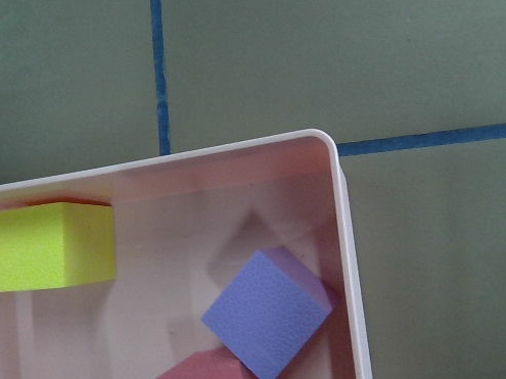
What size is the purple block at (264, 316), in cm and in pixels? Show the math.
Actual size ≈ 7.7 cm
Endpoints: (234, 352), (306, 267)
Size in the image = √((306 − 234)² + (352 − 267)²) = 111 px
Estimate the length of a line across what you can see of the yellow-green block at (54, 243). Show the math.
Actual size ≈ 6.0 cm
Endpoints: (53, 203), (57, 287)
Size in the image = √((57 − 53)² + (287 − 203)²) = 84 px
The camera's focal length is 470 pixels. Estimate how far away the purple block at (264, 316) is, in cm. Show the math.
Distance from the camera = focal length × actual size / size in the image = 470 × 7.7 / 111 = 32.6 cm
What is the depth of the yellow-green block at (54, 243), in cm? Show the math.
Distance from the camera = focal length × actual size / size in the image = 470 × 6.0 / 84 = 33.6 cm
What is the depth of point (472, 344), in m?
0.32
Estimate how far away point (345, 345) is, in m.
0.34
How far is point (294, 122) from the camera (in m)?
0.37
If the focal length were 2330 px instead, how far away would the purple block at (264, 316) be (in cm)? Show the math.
Distance from the camera = focal length × actual size / size in the image = 2330 × 7.7 / 111 = 161.6 cm
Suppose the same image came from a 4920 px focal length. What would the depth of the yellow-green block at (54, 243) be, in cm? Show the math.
Distance from the camera = focal length × actual size / size in the image = 4920 × 6.0 / 84 = 351.4 cm
